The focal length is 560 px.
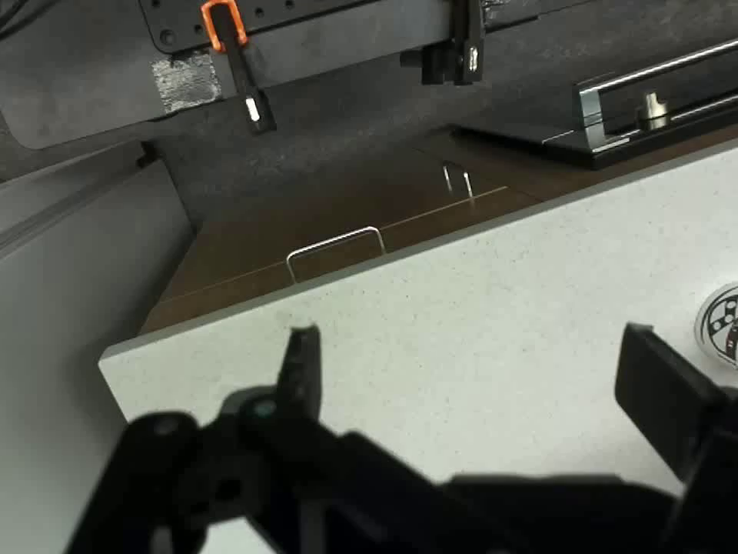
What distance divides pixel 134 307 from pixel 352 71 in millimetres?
732

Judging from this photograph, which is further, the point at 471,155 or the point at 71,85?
the point at 471,155

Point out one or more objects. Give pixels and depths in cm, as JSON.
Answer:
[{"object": "counter", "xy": [519, 261], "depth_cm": 51.5}]

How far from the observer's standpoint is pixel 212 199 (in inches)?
51.35

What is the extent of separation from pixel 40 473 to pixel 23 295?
0.18m

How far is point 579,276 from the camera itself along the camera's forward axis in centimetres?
52.9

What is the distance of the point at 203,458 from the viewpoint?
10.8 cm

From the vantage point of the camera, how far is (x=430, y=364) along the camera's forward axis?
1.756 feet

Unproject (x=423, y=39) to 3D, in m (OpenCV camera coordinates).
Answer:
(0.049, -0.215, 0.513)

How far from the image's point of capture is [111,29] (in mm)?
470

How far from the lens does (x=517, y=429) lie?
22.55 inches

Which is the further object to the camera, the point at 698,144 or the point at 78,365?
the point at 78,365

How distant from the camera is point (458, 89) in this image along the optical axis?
4.265ft

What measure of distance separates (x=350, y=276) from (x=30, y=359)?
0.32 metres

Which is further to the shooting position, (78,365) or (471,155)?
(471,155)

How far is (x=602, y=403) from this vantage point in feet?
1.89

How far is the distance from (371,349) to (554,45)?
106.5cm

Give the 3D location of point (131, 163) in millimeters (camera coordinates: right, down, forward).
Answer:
(-471, -225, 1112)
